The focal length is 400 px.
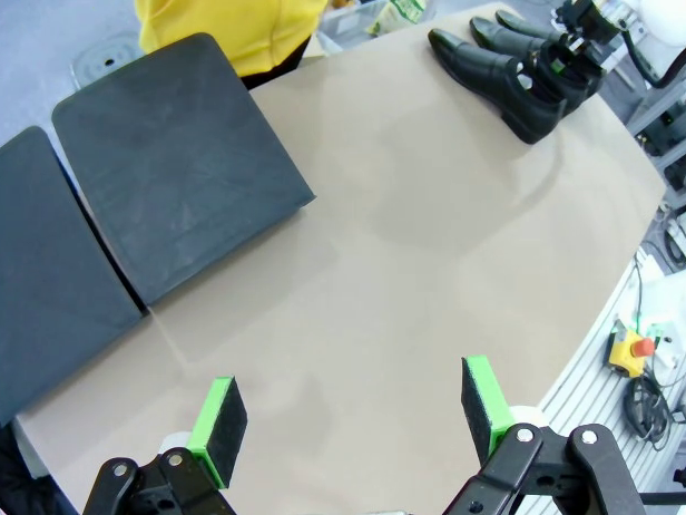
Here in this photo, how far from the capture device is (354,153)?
0.549m

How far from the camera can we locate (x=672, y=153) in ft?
6.219

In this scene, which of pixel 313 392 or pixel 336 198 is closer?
pixel 313 392

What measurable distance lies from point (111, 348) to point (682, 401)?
45.45 inches

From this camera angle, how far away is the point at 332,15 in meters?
1.617

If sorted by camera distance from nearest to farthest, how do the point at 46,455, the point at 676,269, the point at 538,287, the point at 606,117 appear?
the point at 46,455
the point at 538,287
the point at 606,117
the point at 676,269

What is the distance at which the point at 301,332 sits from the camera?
45.6cm

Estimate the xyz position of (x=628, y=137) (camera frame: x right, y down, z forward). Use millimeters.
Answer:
(655, -278, 738)

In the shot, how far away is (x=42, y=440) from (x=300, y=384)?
1.063 ft

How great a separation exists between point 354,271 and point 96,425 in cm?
36.0

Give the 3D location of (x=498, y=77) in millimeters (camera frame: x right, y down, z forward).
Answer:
(250, -292, 577)

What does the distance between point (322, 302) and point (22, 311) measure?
0.338 meters

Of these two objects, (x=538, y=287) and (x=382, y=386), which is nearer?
(x=382, y=386)

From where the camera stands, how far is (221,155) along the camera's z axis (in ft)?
1.354

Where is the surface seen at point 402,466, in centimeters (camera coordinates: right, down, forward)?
(7.0, 24.5, 42.8)

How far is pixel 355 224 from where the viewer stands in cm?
51.4

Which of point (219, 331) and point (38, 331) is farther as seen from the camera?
point (219, 331)

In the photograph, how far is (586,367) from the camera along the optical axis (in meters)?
0.681

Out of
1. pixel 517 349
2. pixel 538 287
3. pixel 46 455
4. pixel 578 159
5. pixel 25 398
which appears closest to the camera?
pixel 25 398

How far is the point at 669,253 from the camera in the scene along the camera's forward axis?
2057 millimetres

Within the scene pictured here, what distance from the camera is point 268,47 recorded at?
2.214 feet

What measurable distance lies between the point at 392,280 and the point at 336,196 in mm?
129

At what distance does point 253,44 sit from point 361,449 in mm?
668
